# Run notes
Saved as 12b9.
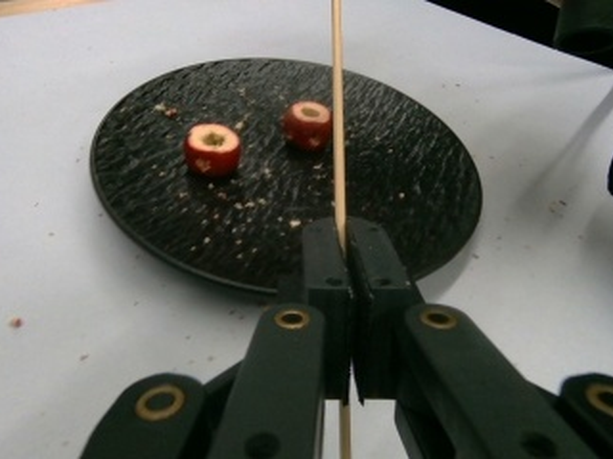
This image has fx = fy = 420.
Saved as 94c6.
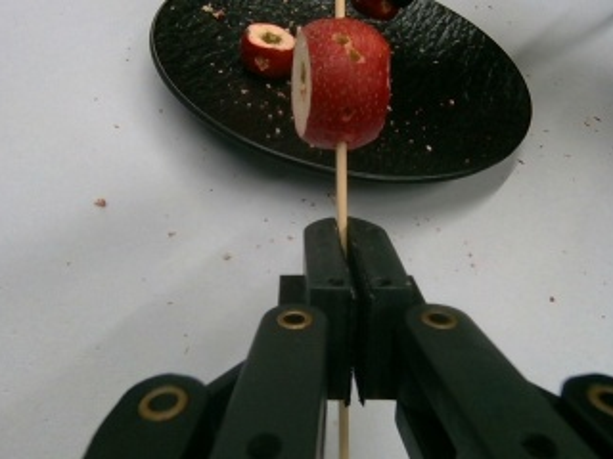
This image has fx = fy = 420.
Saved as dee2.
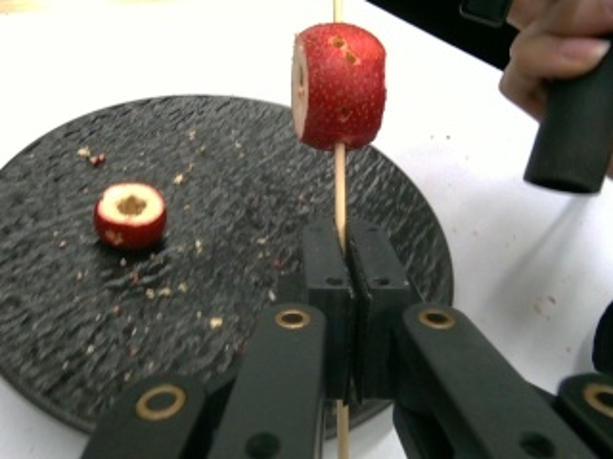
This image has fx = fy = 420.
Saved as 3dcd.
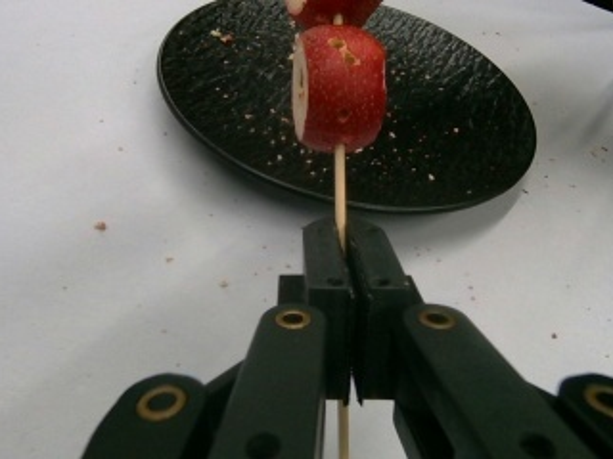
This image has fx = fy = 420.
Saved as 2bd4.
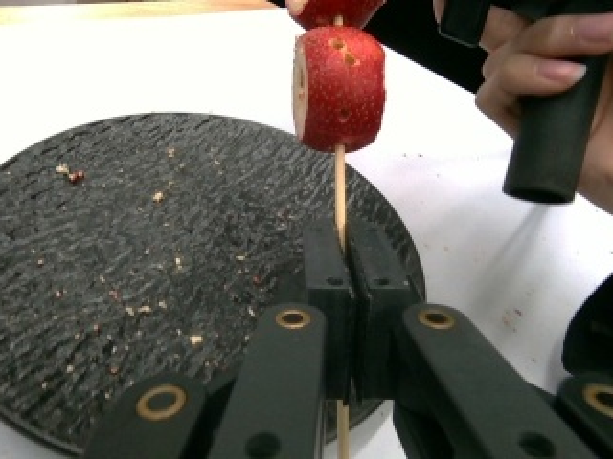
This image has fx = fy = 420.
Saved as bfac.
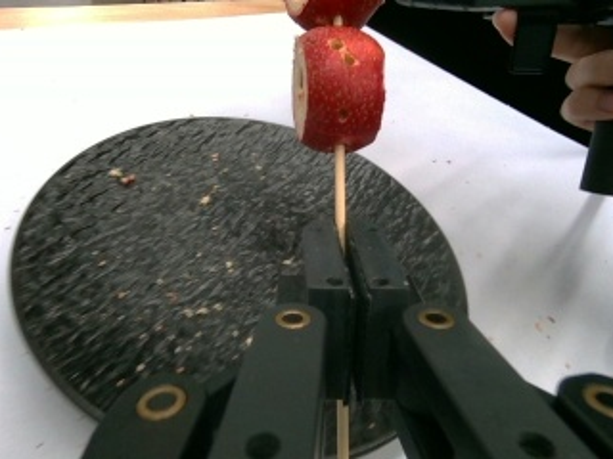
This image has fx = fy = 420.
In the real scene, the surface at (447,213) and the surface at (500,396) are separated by 255 millimeters, point to point.
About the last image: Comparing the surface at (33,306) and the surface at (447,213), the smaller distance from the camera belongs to the surface at (33,306).
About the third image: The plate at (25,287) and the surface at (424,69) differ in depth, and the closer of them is the plate at (25,287).
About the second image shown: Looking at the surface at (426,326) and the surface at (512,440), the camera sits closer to the surface at (512,440).
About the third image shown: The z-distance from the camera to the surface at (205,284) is 177 millimeters.
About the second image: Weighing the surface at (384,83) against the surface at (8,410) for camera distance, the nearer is the surface at (384,83).
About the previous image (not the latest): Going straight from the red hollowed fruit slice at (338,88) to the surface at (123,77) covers 284 millimeters.
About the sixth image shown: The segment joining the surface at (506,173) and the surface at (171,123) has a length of 278 millimeters.
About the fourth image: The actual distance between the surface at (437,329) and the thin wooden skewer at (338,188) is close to 48 millimeters.
